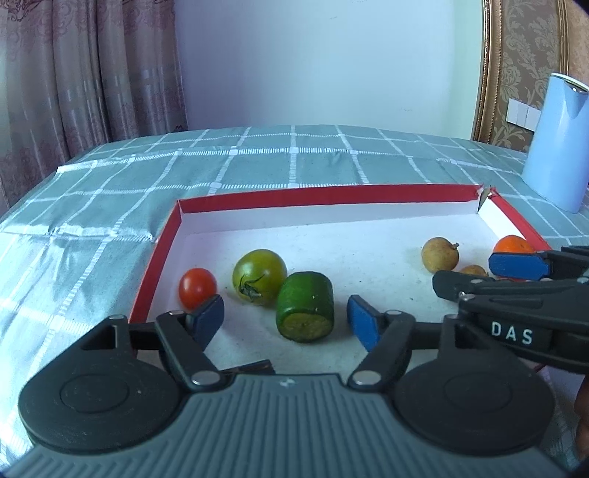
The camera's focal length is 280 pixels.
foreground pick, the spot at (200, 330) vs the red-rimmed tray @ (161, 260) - the spot at (200, 330)
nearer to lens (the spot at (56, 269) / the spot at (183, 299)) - the spot at (183, 299)
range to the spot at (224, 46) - 36.8 in
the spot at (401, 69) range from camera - 32.6 in
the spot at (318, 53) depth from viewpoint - 34.7 in
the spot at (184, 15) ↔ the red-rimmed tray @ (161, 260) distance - 48.9 in
